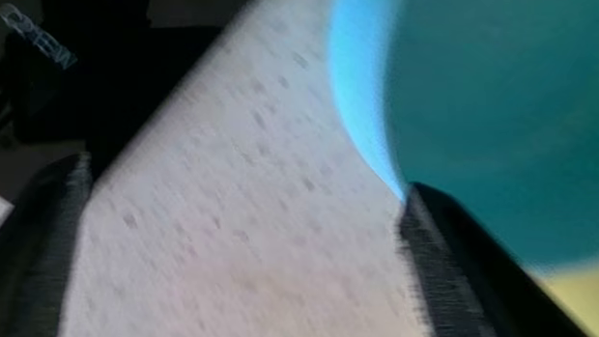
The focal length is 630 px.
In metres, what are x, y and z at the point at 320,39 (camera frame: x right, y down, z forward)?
(0.005, -0.037, 0.187)

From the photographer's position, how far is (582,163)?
21.1cm

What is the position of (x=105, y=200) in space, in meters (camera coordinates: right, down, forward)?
(-0.060, 0.010, 0.186)

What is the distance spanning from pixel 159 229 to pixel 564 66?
13.5 centimetres

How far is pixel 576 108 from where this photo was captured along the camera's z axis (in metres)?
0.215

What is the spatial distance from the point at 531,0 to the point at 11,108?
0.154 meters

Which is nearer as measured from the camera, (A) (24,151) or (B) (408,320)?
(A) (24,151)

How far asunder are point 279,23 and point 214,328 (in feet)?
0.341

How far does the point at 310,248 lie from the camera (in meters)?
0.212

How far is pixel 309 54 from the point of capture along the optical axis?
0.616 feet

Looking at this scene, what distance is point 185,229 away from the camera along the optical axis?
0.195 meters

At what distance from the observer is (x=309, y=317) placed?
0.223 m

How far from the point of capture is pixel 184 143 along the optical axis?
0.604 ft

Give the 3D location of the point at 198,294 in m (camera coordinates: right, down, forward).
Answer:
(-0.034, 0.042, 0.206)

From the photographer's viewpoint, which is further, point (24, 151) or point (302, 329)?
point (302, 329)

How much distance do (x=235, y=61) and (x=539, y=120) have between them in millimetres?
99

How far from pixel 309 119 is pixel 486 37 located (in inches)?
2.26

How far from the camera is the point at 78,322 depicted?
0.197 m

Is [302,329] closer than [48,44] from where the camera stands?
No

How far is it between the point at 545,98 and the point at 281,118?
3.30 inches

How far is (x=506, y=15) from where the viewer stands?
0.661ft
